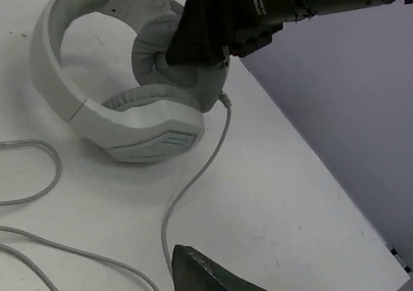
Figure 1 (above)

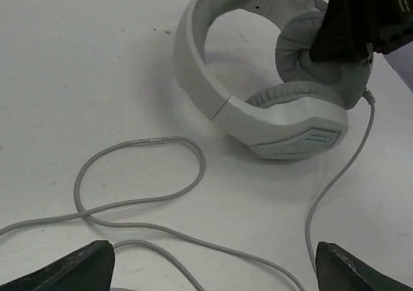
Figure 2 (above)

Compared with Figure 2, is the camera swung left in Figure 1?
no
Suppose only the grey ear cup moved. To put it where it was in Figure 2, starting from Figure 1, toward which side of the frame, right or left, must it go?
right
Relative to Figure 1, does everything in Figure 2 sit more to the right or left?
right
